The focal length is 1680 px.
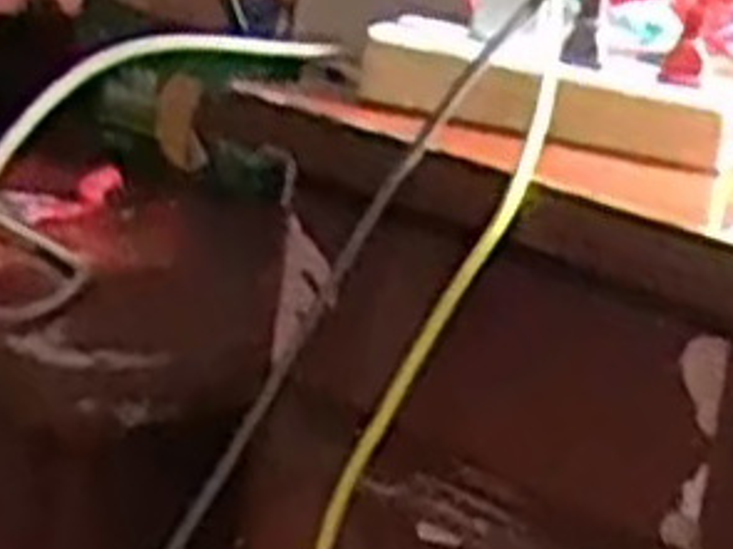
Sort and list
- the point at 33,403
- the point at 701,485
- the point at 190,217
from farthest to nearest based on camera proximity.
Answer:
1. the point at 190,217
2. the point at 33,403
3. the point at 701,485

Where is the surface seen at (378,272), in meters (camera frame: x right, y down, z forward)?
(0.006, -0.001, 0.799)

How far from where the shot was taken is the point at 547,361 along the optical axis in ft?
2.354

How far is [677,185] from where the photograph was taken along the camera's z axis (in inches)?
29.71

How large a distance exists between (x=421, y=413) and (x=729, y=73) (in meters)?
0.310

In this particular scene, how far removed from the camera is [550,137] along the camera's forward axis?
70.7cm

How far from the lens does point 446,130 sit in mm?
739

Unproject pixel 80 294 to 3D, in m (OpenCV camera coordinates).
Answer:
(-0.152, 0.010, 0.927)

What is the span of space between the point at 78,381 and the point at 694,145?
31.7cm

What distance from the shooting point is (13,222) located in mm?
964

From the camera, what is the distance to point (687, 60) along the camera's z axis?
78.8 centimetres

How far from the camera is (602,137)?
2.370 feet

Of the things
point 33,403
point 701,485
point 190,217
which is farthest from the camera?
point 190,217

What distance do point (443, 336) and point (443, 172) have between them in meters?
0.095

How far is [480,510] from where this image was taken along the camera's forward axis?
754mm

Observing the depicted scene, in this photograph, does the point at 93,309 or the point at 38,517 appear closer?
the point at 93,309

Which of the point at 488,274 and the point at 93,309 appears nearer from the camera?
the point at 488,274

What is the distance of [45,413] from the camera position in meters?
0.901

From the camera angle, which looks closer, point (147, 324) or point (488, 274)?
point (488, 274)

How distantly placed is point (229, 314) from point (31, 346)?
0.444 feet

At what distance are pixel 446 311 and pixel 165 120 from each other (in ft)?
1.678

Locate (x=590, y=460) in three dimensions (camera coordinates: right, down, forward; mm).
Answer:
(100, 83, 748)

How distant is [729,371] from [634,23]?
0.270 m
